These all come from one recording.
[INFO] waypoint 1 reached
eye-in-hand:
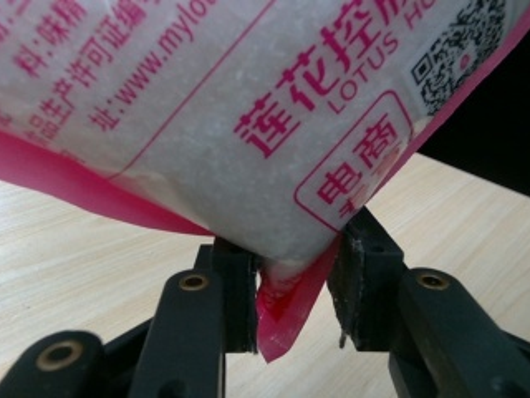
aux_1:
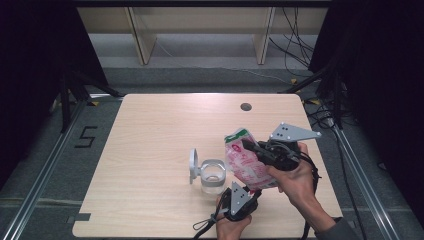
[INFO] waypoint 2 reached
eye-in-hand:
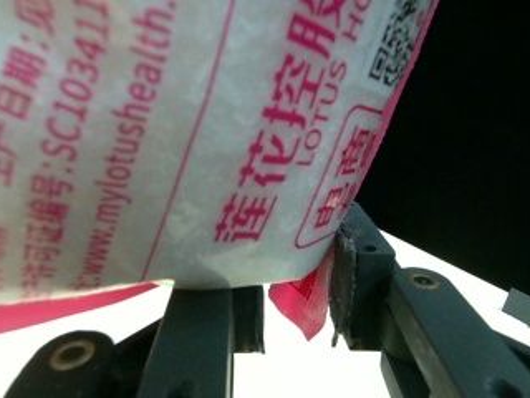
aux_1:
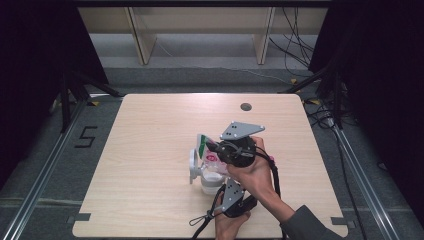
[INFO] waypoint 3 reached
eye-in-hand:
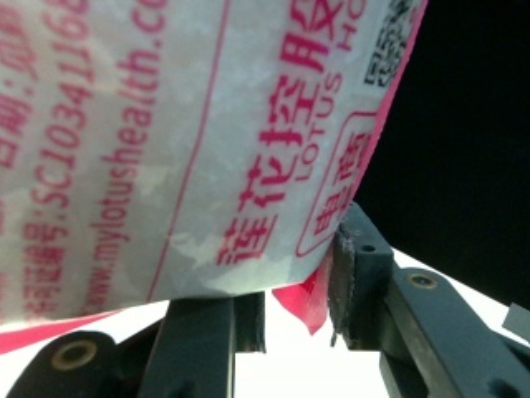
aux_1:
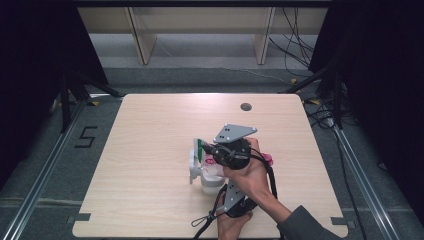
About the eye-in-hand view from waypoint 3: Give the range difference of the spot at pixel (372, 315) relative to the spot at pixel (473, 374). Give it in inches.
The extra depth of the spot at pixel (372, 315) over the spot at pixel (473, 374) is 1.0 in.
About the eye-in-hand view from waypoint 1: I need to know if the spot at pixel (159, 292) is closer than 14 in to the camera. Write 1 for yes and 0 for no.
1
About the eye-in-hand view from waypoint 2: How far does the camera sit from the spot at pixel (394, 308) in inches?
The spot at pixel (394, 308) lies at roughly 2.8 in from the camera.
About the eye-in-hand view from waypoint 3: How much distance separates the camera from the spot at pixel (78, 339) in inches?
The spot at pixel (78, 339) lies at roughly 2.4 in from the camera.
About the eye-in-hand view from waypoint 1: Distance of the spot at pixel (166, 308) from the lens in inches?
The spot at pixel (166, 308) sits 2.5 in from the camera.
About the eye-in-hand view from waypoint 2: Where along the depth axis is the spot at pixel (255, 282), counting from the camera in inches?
The camera sees the spot at pixel (255, 282) at a depth of 2.9 in.
